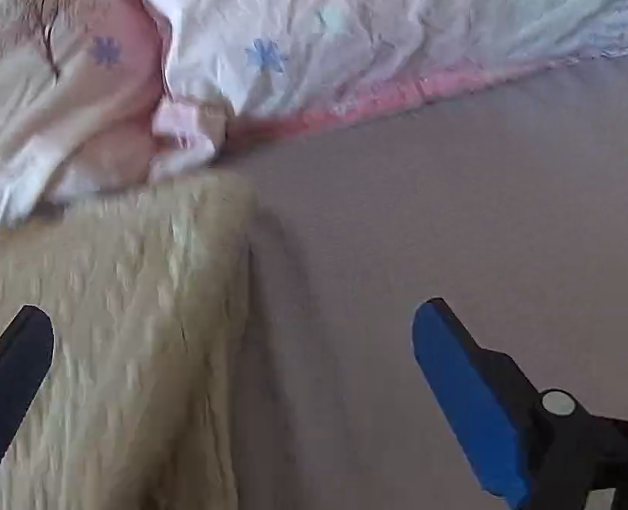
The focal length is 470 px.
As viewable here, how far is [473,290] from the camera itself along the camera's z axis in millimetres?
209

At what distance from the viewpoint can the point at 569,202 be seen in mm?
220

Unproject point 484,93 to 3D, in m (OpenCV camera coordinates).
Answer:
(0.118, -0.103, 0.291)

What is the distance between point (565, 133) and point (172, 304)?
23.5 centimetres

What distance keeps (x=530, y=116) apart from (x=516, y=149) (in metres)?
0.034

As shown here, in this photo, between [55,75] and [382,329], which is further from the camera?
[55,75]

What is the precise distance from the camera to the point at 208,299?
0.636 ft

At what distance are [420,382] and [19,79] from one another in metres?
0.317

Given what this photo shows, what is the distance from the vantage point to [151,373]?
0.160 metres

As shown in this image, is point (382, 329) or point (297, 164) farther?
point (297, 164)

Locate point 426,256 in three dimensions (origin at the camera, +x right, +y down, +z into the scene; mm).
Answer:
(55, 2, 226)

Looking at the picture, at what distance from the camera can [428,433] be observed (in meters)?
0.177

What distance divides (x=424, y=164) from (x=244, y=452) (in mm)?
179

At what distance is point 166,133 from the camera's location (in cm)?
31.1

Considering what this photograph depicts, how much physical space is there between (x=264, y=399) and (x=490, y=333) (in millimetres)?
102

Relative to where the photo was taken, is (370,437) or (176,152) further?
(176,152)

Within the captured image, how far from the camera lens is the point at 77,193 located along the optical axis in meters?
0.315

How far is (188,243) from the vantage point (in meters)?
0.210

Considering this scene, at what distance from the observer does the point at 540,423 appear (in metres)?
0.077

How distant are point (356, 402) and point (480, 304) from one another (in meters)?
0.069

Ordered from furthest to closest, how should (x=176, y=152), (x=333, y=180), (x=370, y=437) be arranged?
(x=176, y=152) → (x=333, y=180) → (x=370, y=437)

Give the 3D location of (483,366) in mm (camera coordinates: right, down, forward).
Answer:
(35, 24, 92)

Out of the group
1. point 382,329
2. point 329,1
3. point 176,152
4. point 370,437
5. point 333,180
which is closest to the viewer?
point 370,437
